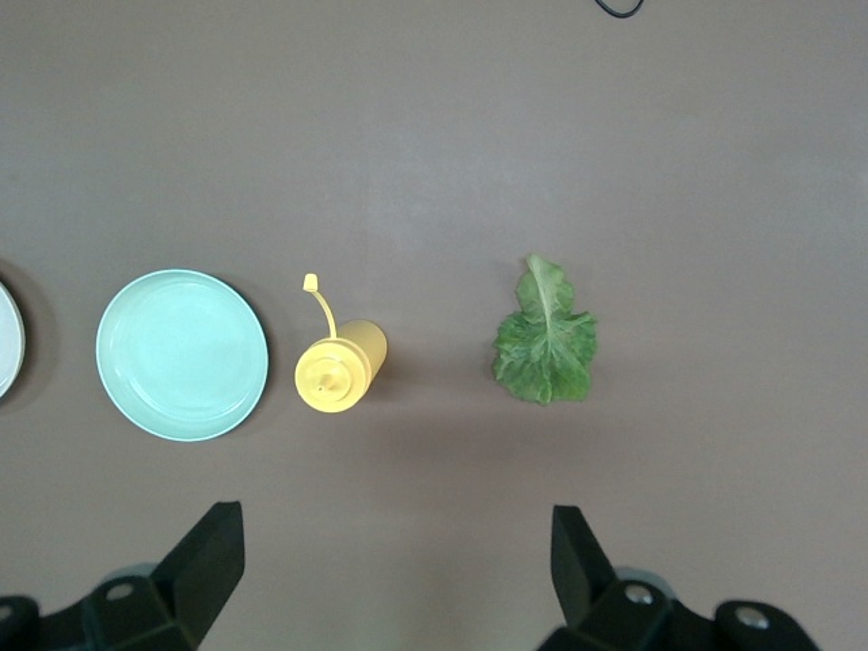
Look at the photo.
To make the lettuce's bounding box enclose the yellow squeeze bottle @ column 335, row 369 as well, do you extend it on the left or right side?
left

If the robot visits the lettuce first and then the yellow squeeze bottle @ column 335, row 369, which way does it travel between them, right or left?
left

